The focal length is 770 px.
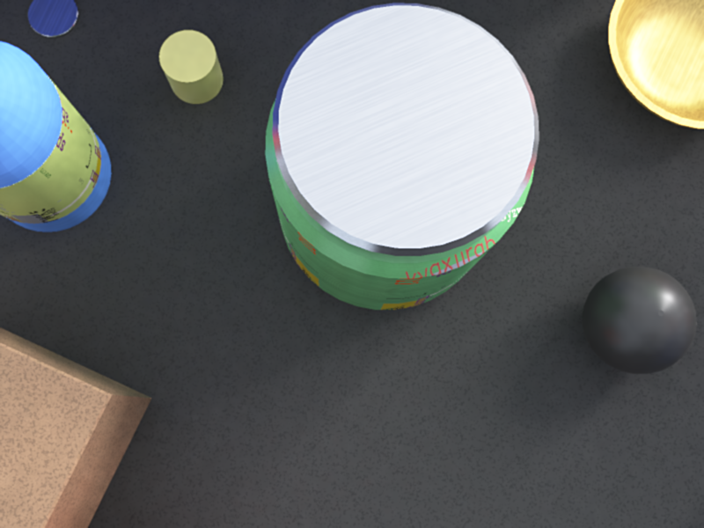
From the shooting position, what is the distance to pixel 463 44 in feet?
0.78

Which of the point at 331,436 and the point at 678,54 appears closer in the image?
the point at 331,436

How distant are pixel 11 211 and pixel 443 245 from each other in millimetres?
172

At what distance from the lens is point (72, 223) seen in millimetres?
325

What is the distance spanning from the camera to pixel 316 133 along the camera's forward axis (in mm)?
232

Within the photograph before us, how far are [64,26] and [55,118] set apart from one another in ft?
0.32

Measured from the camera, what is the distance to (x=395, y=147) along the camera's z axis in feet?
0.76

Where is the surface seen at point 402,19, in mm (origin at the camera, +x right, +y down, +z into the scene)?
(16, -76, 240)

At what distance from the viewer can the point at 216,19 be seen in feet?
1.14

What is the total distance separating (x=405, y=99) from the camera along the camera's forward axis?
0.770 feet

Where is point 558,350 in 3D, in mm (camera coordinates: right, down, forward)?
(87, 37, 324)

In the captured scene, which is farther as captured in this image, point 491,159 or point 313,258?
point 313,258

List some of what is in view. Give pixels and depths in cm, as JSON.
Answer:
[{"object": "coin", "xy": [53, 17], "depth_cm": 34.3}, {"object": "cylinder", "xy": [191, 66], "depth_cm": 31.9}]

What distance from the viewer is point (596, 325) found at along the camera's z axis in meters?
0.30

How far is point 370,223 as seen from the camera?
8.93 inches

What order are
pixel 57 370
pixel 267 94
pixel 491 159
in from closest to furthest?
pixel 491 159 < pixel 57 370 < pixel 267 94

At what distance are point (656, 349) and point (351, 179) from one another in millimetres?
140

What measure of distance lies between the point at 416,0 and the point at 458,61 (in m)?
0.13
